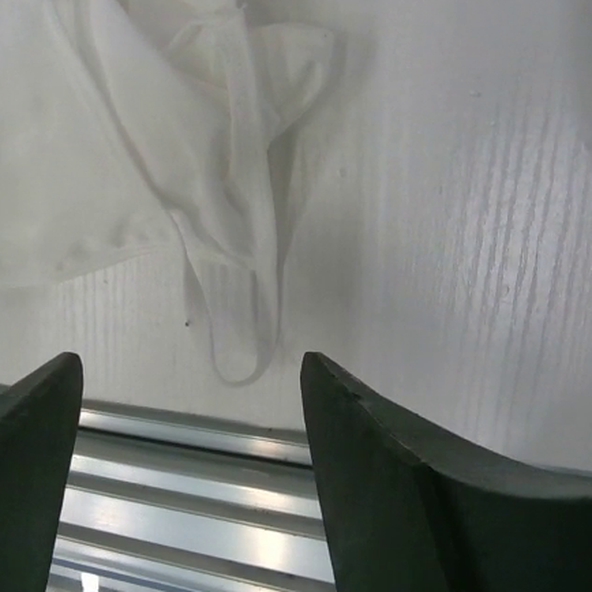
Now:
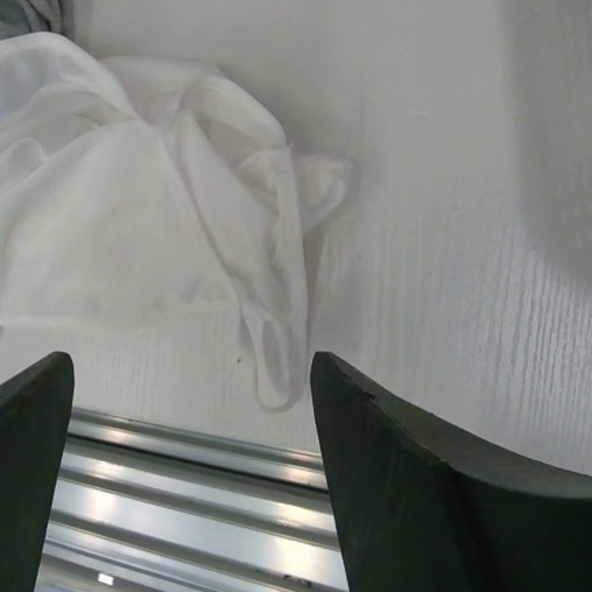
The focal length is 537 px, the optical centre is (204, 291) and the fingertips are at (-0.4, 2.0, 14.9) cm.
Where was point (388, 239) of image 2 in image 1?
[383, 144]
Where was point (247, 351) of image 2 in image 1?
[197, 310]
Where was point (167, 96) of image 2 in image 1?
out of view
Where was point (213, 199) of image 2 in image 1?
[135, 98]
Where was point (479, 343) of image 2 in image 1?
[506, 281]
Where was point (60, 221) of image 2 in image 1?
out of view
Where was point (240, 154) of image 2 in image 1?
[171, 29]
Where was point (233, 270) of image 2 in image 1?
[172, 200]
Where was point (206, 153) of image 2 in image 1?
[120, 29]
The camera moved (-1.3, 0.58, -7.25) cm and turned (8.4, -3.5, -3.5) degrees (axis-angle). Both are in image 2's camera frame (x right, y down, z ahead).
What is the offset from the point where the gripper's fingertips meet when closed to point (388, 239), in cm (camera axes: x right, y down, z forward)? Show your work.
Same point in image 1: (383, 144)
Lens distortion: small
With the camera's turn undone = (383, 144) rotated by (-8.4, 3.5, 3.5) degrees = (421, 236)
Disparity in x = 421 - 388 = 33 px
Pixels from centre = 421 - 204 = 217 px
Depth = (focal length * move right - pixels from centre * move ahead) / disparity = (537 * (-1.3) - 217 * (-7.25)) / 33 = (-698.1 - (-1573.25)) / 33 = 875.15 / 33 = 26.5 cm
Right of the camera = (x - centre x) * depth / focal length = (388 - 204) * 26.5 / 537 = 9.1 cm
Down from the camera = (y - centre y) * depth / focal length = (239 - 291) * 26.5 / 537 = -2.6 cm
Offset = (right, down, depth) - fingertips = (9.1, -2.6, 26.5) - (-0.4, 2.0, 14.9) = (9.5, -4.6, 11.6) cm
Is that point where the fingertips would close? no
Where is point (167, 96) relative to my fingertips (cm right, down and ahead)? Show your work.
Same point in image 1: out of view, so can't triangulate
Depth by eye ~ 28.1 cm
Right of the camera = (x - centre x) * depth / focal length = (167 - 204) * 28.1 / 537 = -1.9 cm
Down from the camera = (y - centre y) * depth / focal length = (96 - 291) * 28.1 / 537 = -10.2 cm
Offset = (right, down, depth) - fingertips = (-1.9, -10.2, 28.1) - (-0.4, 2.0, 14.9) = (-1.5, -12.2, 13.2) cm
Is that point where the fingertips would close? no
